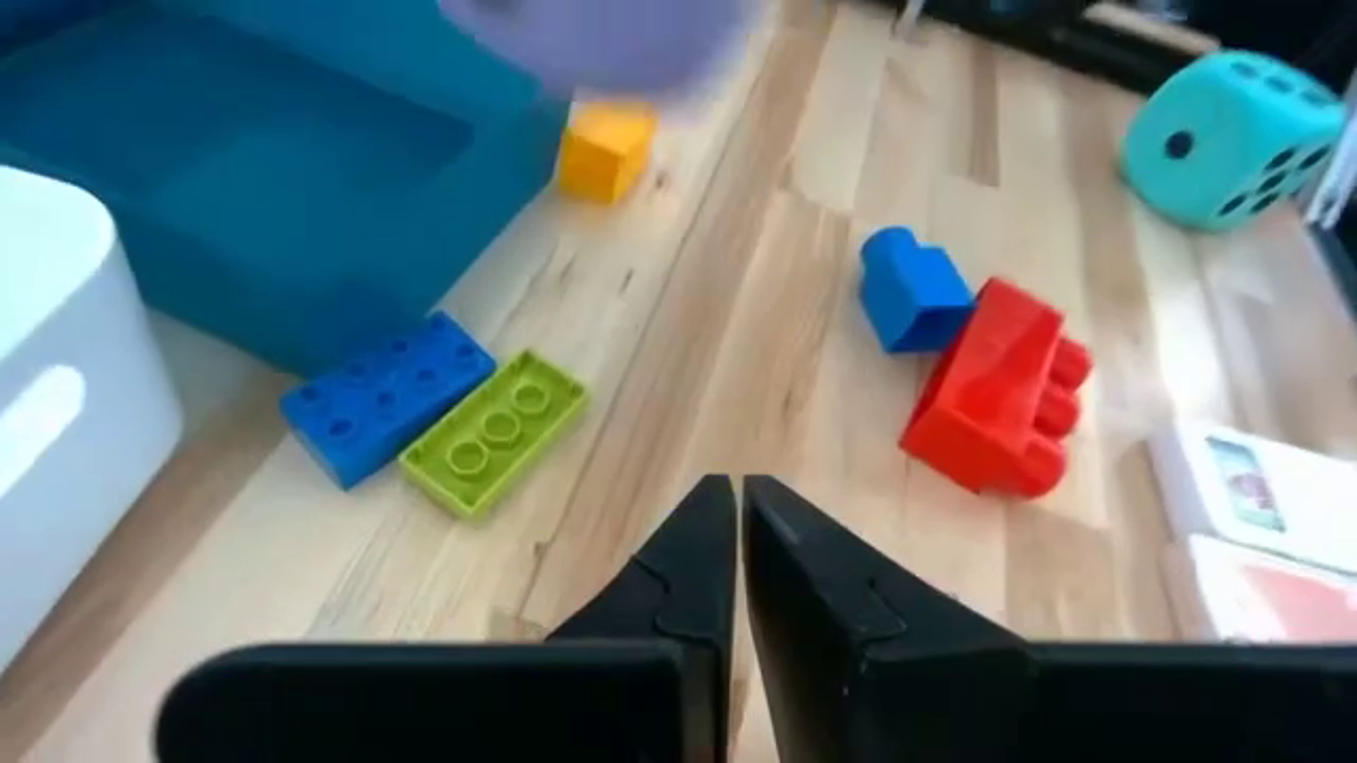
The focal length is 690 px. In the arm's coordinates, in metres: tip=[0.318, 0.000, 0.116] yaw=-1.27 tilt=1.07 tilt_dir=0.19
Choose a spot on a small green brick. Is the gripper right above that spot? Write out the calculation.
Small green brick: pixel (463, 463)
Going straight down, the gripper lands at: (635, 723)
Gap right in the image ≈ -0.065 m
Gap up in the image ≈ 0.076 m
Image right, in the arm's axes = (cos(yaw), sin(yaw)) = (cos(-1.27), sin(-1.27)) = (0.296, -0.955)
Image up, in the arm's axes = (-sin(yaw), cos(yaw)) = (0.955, 0.296)
Move = gap right × image right + gap up × image up = -0.065 × (0.296, -0.955) + 0.076 × (0.955, 0.296) = (0.053, 0.085) m
Target = tip + move = (0.318, 0.000) + (0.053, 0.085) = (0.371, 0.085) m
Length of the move = √(0.053² + 0.085²) = 0.100 m
Lined up (within 0.02 m)? 0.100 ≥ 0.02, so no
